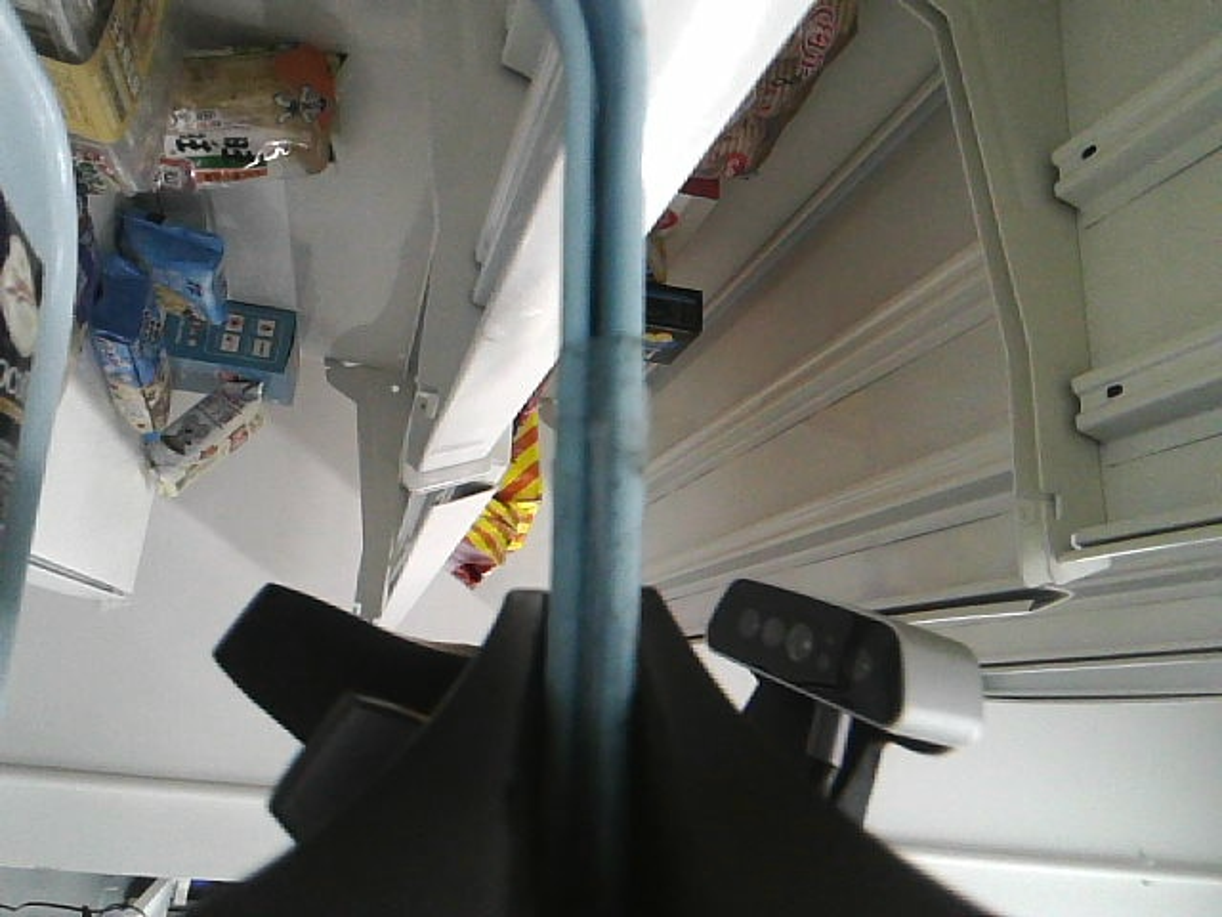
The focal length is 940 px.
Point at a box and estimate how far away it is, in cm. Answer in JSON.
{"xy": [252, 348], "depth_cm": 109.5}
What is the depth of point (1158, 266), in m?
0.436
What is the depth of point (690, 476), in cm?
100.3
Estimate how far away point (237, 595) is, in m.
1.332
